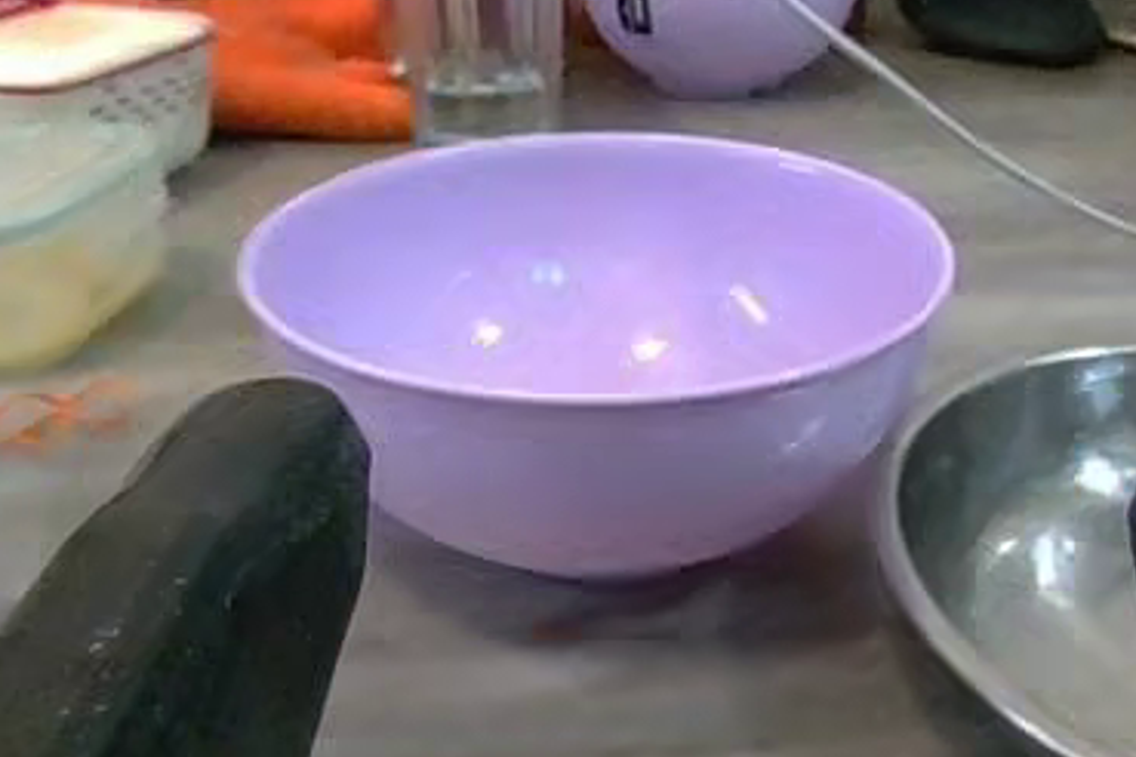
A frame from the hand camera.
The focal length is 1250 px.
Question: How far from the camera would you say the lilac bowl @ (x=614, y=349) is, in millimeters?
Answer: about 303 mm

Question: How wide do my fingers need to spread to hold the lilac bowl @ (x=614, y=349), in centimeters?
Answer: about 11.3 cm

